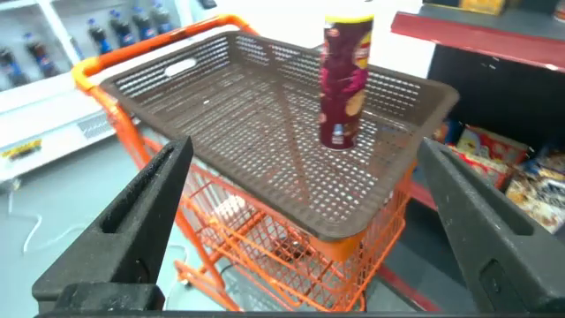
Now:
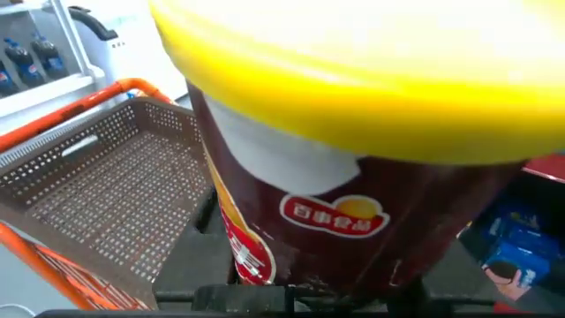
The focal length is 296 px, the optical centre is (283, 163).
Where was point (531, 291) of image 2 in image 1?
out of view
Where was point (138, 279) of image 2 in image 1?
[216, 163]
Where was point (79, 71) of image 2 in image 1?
hidden
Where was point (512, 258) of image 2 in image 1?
out of view
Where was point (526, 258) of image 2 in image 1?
out of view
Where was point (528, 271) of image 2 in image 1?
out of view
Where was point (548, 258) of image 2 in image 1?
out of view
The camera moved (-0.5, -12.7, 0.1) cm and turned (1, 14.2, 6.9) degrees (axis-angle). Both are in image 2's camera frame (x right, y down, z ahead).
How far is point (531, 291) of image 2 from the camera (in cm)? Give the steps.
Same point in image 1: out of view, so can't triangulate
Depth by eye ≈ 72.1 cm
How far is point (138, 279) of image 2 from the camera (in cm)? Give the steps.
Same point in image 1: (216, 163)
Lens distortion: small
Without the rotation = (216, 163) rotated by (-1, -14.2, -6.9) degrees = (134, 182)
Parallax in y = 182 - 279 = -97 px
Pixels from centre = 182 - 163 = 19 px
Depth = (focal length × move down - pixels from centre × move ahead) / parallax = (296 × (-12.7) - 19 × 0.1) / (-97) = (-3759.2 - 1.9) / (-97) = -3761.1 / (-97) = 38.8 cm
